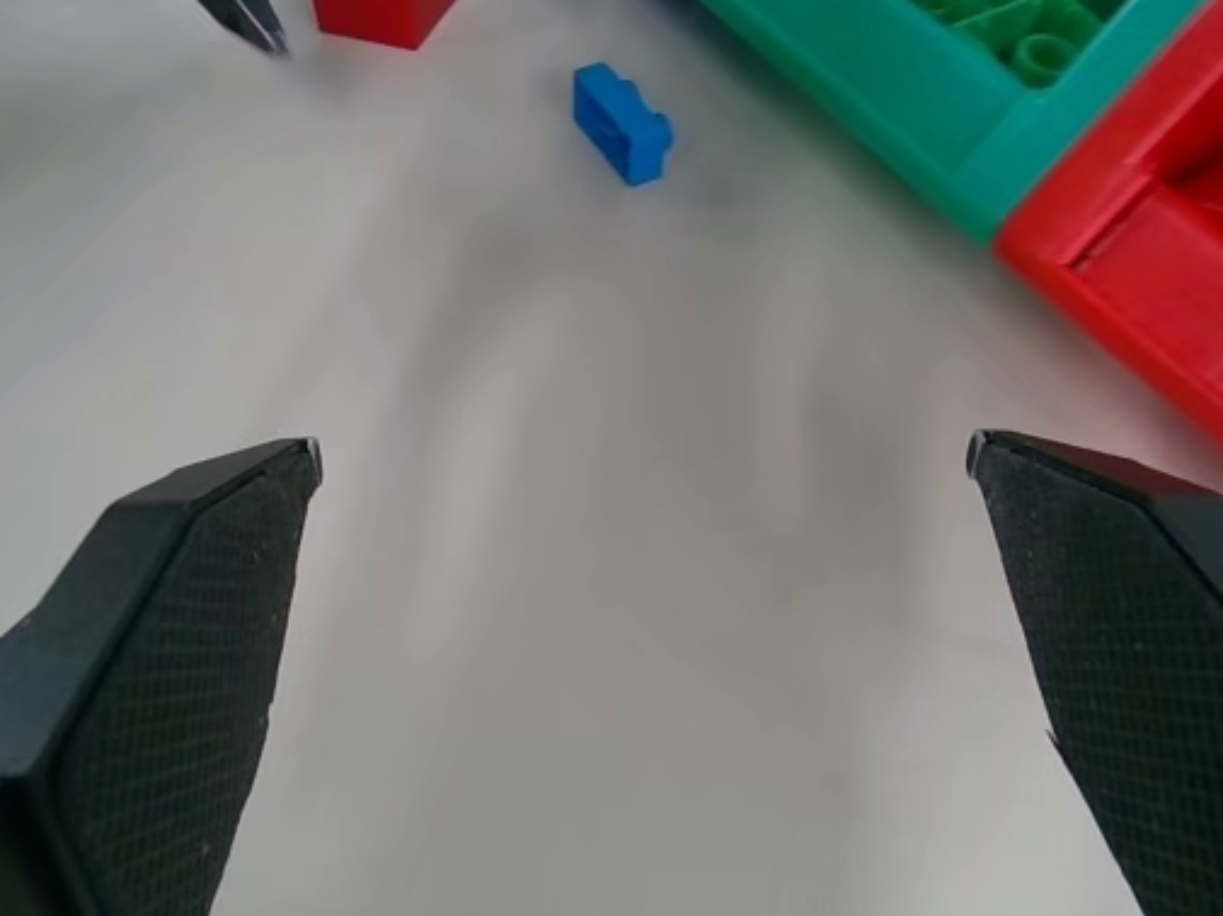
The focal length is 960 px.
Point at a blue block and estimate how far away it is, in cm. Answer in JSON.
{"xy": [630, 134], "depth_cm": 22.4}
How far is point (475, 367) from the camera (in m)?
0.198
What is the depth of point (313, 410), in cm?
19.1
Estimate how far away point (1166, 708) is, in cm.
7.0
